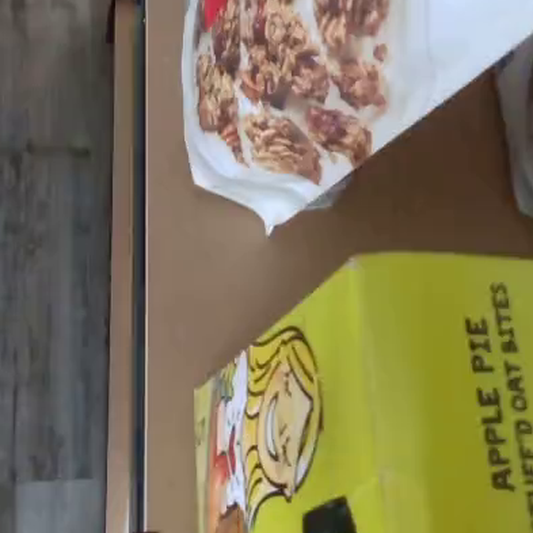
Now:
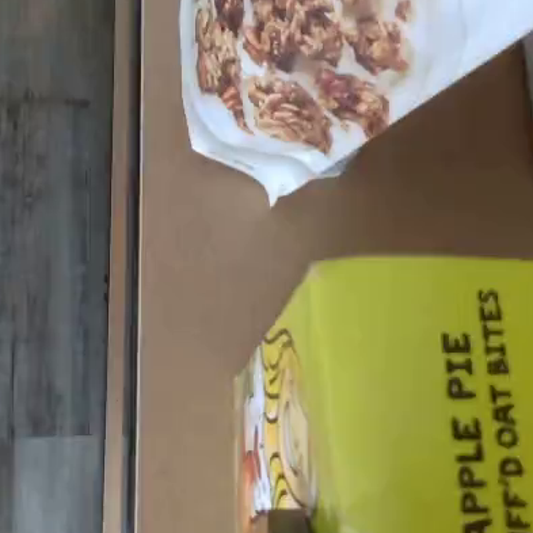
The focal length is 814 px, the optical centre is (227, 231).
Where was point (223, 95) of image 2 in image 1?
[222, 132]
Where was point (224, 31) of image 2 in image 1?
[223, 75]
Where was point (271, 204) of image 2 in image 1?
[268, 233]
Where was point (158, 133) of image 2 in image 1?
[162, 170]
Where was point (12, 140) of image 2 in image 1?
[15, 188]
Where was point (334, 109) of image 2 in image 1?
[323, 142]
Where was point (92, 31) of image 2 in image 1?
[92, 83]
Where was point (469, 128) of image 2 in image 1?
[450, 162]
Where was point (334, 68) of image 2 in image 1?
[321, 105]
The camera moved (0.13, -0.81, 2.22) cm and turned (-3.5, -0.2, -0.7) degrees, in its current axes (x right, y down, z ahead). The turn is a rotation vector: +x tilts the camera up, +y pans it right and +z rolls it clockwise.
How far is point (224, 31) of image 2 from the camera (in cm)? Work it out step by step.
Match in image 1: (223, 75)
Lens distortion: small
With the camera's turn undone = (223, 75) rotated by (3.5, 0.2, 0.7) degrees = (228, 23)
Disparity in y = 23 − 31 = -8 px, too small to triangulate
Estimated depth ≈ 24.3 cm
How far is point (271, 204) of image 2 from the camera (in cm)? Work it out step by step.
Match in image 1: (268, 233)
Lens distortion: small
With the camera's turn undone = (268, 233) rotated by (3.5, 0.2, 0.7) degrees = (271, 184)
Disparity in y = 184 − 204 = -20 px
Pixels from centre = 184 − 231 = -47 px
Depth = (focal length × move down − pixels from centre × move ahead) ÷ disparity = (814 × (-0.81) − (-47) × 2.22) ÷ (-20) = (-659.34 − (-104.34)) ÷ (-20) = -555 ÷ (-20) = 27.8 cm
